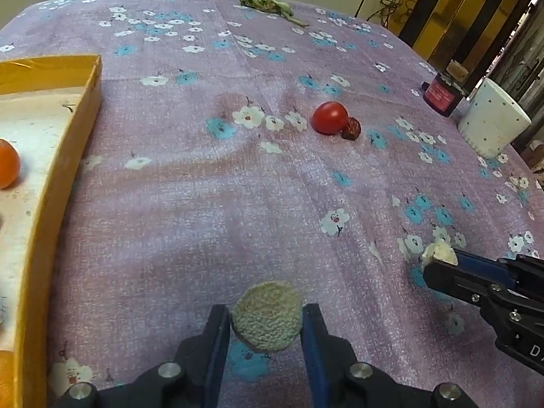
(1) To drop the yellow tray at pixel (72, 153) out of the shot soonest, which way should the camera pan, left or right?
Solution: Right.
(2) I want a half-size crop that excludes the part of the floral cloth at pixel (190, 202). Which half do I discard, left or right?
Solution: Left.
